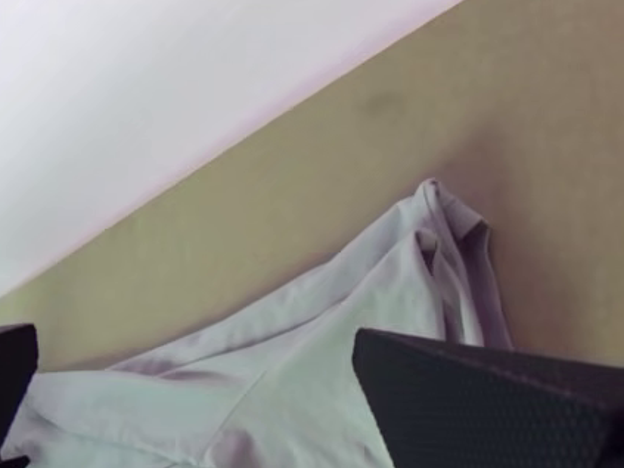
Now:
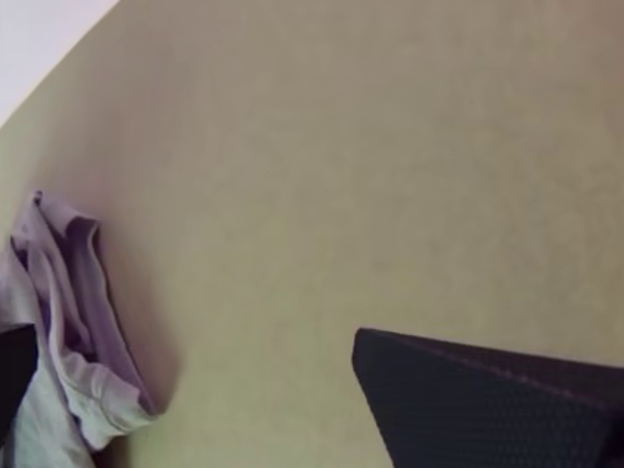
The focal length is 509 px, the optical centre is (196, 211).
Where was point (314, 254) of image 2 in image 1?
hidden
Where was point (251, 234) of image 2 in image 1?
hidden
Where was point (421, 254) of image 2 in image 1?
hidden
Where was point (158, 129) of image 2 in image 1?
[329, 252]
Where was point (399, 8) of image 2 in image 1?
[550, 191]
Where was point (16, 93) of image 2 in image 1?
[164, 173]
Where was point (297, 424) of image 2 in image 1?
out of view
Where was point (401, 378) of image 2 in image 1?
on the gripper
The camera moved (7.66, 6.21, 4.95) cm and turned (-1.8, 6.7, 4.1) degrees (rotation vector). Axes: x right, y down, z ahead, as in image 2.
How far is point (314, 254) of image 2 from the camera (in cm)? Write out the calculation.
Same point in image 1: hidden, so can't triangulate
Estimated depth: about 22.5 cm
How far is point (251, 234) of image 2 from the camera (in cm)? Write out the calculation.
Same point in image 1: hidden, so can't triangulate
Estimated depth: about 25.0 cm
